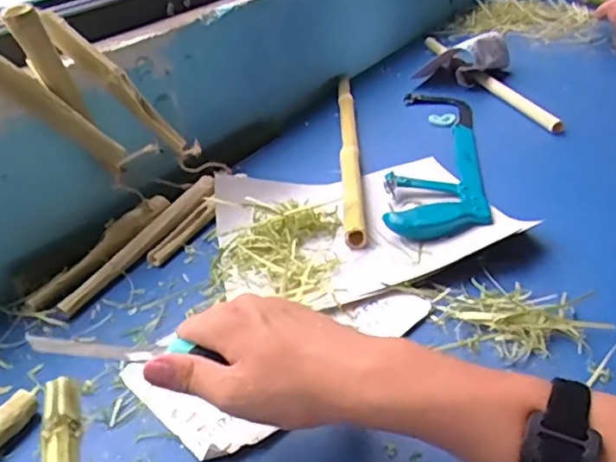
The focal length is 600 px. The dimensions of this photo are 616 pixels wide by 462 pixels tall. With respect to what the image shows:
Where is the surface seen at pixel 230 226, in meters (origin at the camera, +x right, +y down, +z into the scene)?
(-0.082, -0.005, 0.638)

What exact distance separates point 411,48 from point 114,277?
2.563 feet

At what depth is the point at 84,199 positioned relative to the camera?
68.6cm

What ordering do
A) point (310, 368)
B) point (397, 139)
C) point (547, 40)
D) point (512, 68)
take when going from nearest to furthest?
point (310, 368) < point (397, 139) < point (512, 68) < point (547, 40)

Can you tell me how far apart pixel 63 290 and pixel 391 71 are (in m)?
0.699

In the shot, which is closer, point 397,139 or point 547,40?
point 397,139

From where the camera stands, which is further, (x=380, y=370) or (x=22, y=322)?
(x=22, y=322)

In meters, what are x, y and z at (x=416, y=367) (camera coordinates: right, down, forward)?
(0.061, 0.077, 0.336)

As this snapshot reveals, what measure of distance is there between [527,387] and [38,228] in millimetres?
511

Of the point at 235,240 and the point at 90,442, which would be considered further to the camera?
the point at 235,240

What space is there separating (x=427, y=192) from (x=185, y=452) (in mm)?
383

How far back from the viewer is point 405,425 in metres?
0.323

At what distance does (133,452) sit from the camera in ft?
1.380

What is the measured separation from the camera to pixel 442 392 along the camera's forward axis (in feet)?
1.052

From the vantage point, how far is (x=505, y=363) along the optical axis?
0.454 meters

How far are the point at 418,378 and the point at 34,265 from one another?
0.433m

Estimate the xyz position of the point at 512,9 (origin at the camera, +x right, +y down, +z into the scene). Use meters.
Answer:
(0.434, -0.468, 1.253)

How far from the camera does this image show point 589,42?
1.088 metres

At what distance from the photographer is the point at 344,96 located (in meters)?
0.917

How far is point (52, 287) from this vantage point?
57.2cm

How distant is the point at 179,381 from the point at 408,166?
1.584 feet

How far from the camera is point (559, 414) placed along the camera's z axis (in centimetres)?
31.0

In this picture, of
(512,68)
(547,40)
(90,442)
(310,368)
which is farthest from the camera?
(547,40)
